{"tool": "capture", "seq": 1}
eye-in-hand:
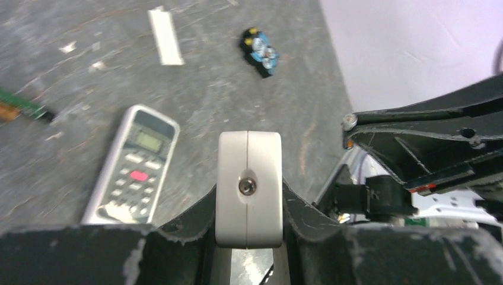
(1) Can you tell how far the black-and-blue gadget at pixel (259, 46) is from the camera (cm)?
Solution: I'd estimate 39.1 centimeters.
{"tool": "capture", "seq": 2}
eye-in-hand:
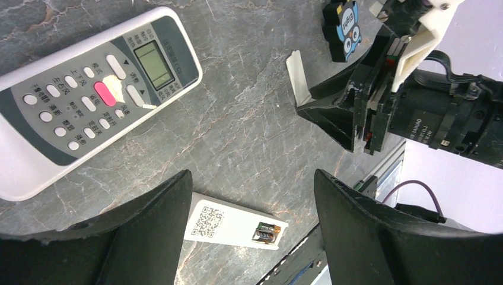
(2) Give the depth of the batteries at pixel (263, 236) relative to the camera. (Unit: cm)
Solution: 28.3 centimeters from the camera.
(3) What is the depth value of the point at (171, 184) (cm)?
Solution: Depth: 11.7 centimeters.
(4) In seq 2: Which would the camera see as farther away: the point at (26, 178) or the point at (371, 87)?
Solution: The point at (371, 87) is the farther one.
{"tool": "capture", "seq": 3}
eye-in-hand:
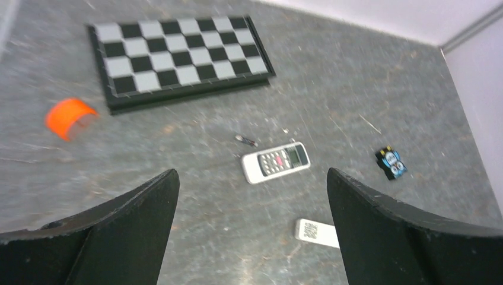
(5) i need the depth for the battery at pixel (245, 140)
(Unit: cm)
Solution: Its depth is about 49.2 centimeters.
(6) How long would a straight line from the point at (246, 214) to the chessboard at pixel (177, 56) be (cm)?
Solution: It comes to 31.2 centimeters.
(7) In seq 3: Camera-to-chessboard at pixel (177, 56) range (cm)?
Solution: Roughly 46.9 centimeters.
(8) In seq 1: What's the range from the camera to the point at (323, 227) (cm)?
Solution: 7.6 centimeters from the camera.
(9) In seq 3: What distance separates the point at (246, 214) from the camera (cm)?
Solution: It's 44.9 centimeters away.
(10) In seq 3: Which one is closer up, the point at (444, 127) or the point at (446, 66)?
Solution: That's the point at (444, 127).
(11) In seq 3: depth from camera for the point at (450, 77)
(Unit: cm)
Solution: 79.6 centimeters, roughly.
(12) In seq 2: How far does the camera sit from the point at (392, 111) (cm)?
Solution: The depth is 19.1 centimeters.
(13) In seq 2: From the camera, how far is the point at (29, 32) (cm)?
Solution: Roughly 12.7 centimeters from the viewpoint.
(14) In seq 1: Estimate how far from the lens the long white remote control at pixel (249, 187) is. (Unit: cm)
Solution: The depth is 7.4 centimeters.
